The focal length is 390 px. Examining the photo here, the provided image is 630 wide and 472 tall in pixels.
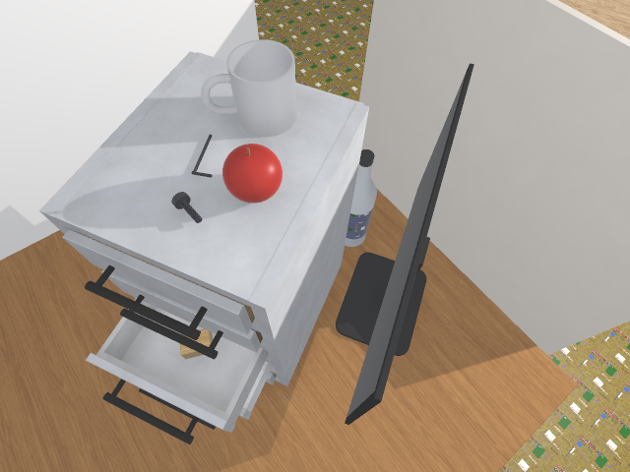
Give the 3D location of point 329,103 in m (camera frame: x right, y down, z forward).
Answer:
(0.019, -0.178, 0.520)

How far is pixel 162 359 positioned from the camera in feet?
2.058

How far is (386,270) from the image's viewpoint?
3.069ft

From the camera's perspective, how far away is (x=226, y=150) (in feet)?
1.561

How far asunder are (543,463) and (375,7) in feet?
5.737

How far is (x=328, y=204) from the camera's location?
49.3cm

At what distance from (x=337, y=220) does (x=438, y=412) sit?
47.6 centimetres

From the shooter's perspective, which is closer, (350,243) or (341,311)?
(341,311)

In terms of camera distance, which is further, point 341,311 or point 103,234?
point 341,311

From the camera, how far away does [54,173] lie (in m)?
1.097

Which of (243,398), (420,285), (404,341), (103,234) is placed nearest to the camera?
(103,234)

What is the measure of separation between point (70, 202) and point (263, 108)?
0.242m

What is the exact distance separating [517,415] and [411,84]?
0.910 m

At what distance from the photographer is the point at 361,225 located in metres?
0.891

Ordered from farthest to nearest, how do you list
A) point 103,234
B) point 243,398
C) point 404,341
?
point 404,341 > point 243,398 > point 103,234

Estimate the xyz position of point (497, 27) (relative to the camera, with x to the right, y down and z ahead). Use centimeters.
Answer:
(40.4, -46.2, 85.4)

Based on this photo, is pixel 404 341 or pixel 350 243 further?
pixel 350 243

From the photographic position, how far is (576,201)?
921 mm

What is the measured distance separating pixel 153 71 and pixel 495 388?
1.159m

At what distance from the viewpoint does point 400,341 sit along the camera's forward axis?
851 mm

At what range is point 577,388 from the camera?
5.387 feet

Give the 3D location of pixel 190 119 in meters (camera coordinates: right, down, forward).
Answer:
(-0.162, -0.151, 0.501)

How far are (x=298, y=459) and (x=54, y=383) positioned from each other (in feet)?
1.736
